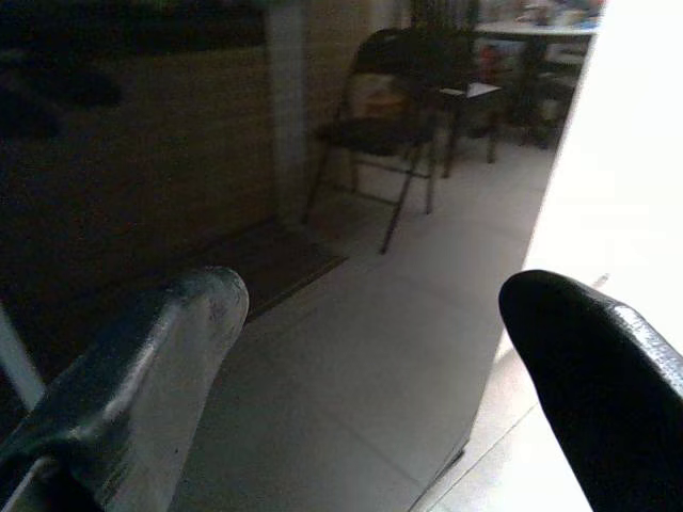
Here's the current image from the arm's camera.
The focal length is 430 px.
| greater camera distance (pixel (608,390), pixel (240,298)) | pixel (240,298) |
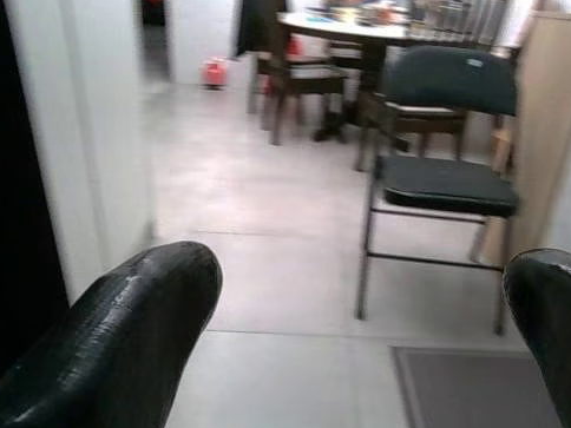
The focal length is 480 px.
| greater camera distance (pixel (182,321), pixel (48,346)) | pixel (182,321) |
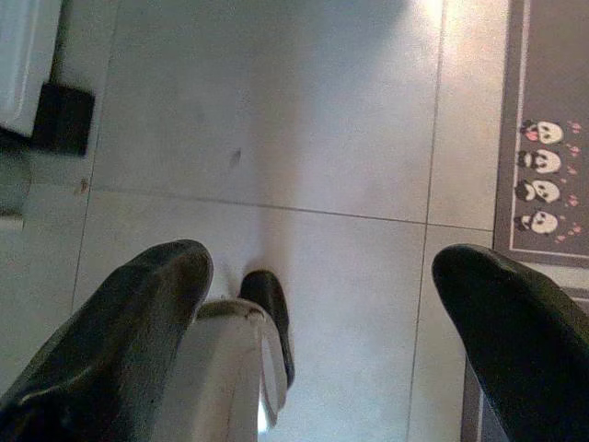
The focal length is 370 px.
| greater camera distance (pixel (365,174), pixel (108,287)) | pixel (365,174) |
